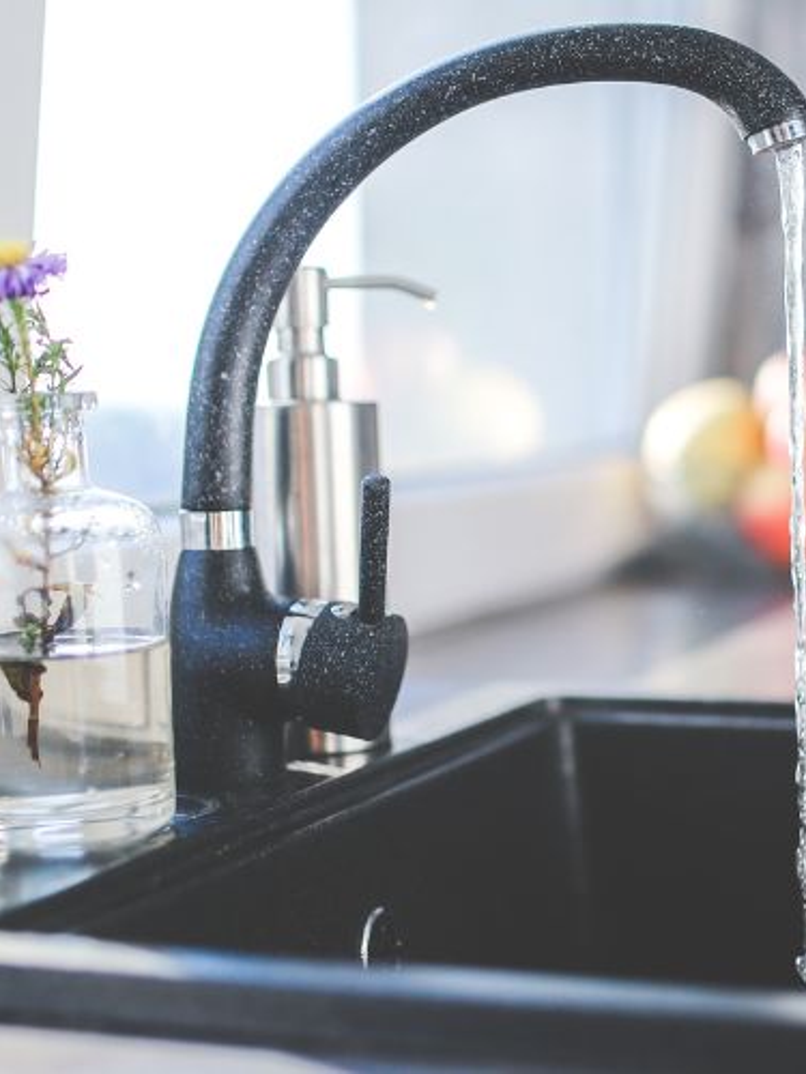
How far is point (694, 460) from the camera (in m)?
2.027
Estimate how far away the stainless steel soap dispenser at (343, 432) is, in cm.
94.6
